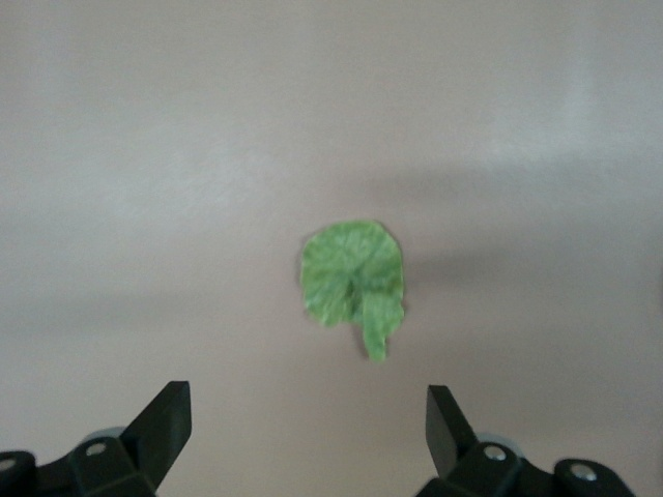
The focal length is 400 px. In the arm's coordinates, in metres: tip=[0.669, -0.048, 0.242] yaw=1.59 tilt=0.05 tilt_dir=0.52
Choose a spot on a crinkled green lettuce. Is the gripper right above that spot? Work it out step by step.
Crinkled green lettuce: at (353, 259)
Spot straight below the gripper: (318, 282)
Offset right in the image ≈ 0.034 m
Offset up in the image ≈ 0.023 m
Image right, in the arm's axes = (cos(yaw), sin(yaw)) = (cos(1.59), sin(1.59)) = (-0.019, 1.000)
Image up, in the arm's axes = (-sin(yaw), cos(yaw)) = (-1.000, -0.019)
Move = offset right · image right + offset up · image up = 0.034 · (-0.019, 1.000) + 0.023 · (-1.000, -0.019) = (-0.024, 0.034) m
Target = tip + move = (0.669, -0.048) + (-0.024, 0.034) = (0.645, -0.014) m
Length of the move = √((-0.024)² + 0.034²) = 0.042 m
Lined up (within 0.02 m)? 0.042 ≥ 0.02, so no
